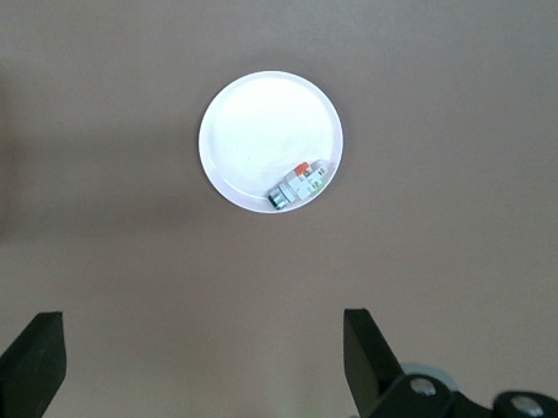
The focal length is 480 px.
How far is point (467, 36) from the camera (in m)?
0.60
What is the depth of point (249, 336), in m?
0.67
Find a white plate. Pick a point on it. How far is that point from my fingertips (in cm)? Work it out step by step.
Where the fingertips would meet: pixel (204, 319), depth ≈ 16.4 cm
White plate: pixel (270, 123), depth ≈ 61.7 cm
Ahead = object depth - fingertip depth = 61.7 - 16.4 = 45.3 cm
Right of the fingertips ≈ 5.5 cm
Down from the fingertips ≈ -9.0 cm
Total distance = √(ahead² + right² + down²) = √(45.3² + 5.5² + (-9.0)²) = 46.5 cm
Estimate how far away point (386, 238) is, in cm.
64.6
